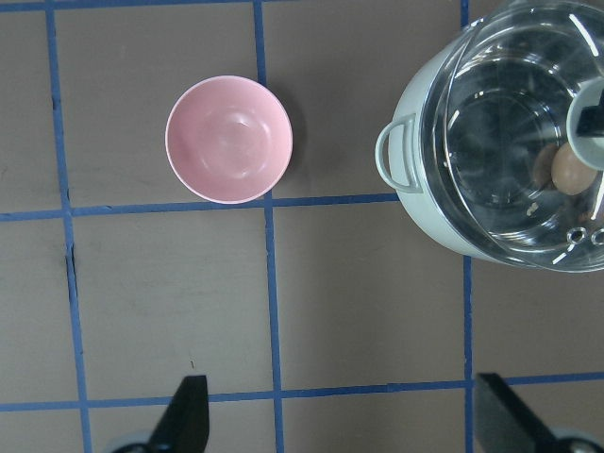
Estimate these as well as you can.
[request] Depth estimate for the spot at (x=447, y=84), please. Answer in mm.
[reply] 389
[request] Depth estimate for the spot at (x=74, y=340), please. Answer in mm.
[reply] 530
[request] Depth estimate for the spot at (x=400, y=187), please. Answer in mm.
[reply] 407
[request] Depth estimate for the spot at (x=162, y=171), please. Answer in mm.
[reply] 516
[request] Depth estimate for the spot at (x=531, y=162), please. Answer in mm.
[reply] 484
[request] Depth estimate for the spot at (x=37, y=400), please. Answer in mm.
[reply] 535
